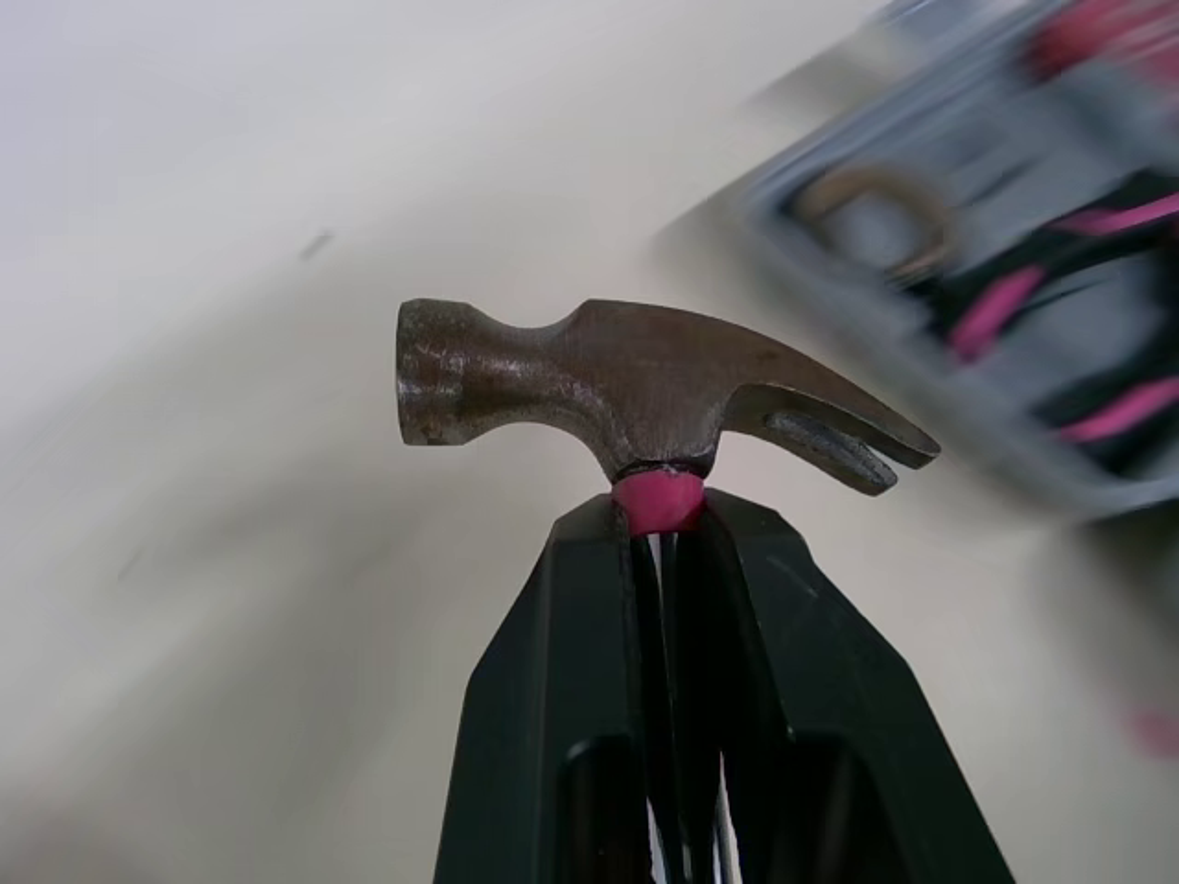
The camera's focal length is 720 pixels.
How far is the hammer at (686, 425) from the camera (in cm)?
10.1
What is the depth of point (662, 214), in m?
0.21
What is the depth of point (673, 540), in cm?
8.8
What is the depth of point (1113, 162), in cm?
19.3
